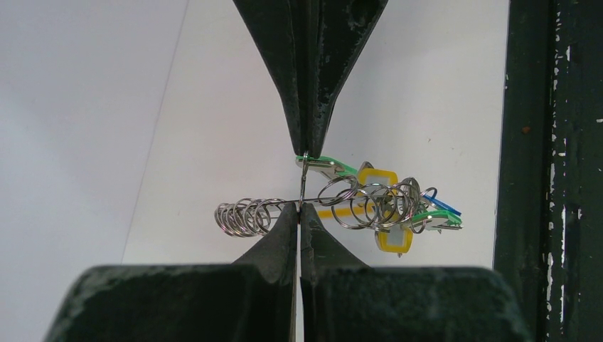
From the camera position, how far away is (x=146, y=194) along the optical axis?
683 mm

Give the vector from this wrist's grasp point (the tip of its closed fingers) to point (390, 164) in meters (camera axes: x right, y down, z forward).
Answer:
(0.105, -0.028, 0.217)

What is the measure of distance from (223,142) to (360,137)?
276 millimetres

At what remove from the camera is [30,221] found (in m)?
0.55

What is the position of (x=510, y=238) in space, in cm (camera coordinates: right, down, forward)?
(19.4, 6.0, 28.5)

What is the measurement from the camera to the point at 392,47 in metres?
0.40

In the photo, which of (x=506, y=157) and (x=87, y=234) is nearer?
(x=506, y=157)

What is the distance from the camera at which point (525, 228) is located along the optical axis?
280 mm

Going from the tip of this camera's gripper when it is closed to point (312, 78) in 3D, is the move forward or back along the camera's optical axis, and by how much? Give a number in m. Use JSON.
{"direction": "back", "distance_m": 0.045}

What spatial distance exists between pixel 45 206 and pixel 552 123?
2.553ft

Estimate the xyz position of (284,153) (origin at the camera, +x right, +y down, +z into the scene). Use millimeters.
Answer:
(-31, -31, 471)

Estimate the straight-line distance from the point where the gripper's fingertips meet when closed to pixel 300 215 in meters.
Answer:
0.02

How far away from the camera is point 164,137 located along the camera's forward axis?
0.69 m

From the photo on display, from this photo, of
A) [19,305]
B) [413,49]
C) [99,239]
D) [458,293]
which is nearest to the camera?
[458,293]

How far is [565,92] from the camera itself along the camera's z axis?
28.0cm

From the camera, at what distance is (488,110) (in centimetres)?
31.6

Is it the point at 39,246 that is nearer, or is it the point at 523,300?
the point at 523,300

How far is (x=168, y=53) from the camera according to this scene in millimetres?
750

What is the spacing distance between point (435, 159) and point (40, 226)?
68.3cm

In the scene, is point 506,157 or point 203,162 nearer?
point 506,157

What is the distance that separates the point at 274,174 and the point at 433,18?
298 mm

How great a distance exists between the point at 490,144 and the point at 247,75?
420 mm

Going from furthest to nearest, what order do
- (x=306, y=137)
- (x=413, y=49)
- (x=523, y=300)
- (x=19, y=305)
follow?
(x=19, y=305), (x=413, y=49), (x=523, y=300), (x=306, y=137)

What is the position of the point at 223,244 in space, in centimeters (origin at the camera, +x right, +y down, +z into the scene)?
(-13.2, 11.6, 50.2)

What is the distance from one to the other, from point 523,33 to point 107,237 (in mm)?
789

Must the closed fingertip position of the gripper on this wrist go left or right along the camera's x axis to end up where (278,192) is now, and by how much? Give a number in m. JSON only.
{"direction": "left", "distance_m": 0.036}

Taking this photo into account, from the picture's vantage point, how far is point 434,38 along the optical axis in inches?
14.56
